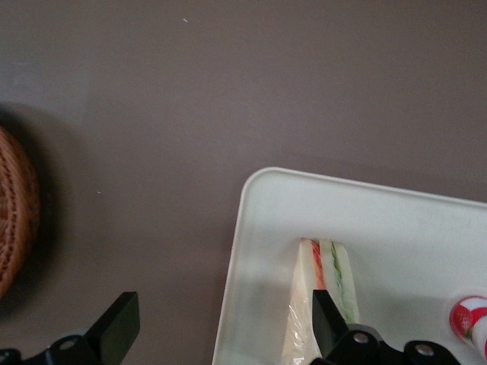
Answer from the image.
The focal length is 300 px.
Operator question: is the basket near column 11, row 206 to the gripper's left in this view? yes
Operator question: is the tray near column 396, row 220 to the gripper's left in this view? no
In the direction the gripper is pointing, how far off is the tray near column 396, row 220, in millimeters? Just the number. 139
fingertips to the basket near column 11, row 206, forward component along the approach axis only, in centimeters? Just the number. 13.9
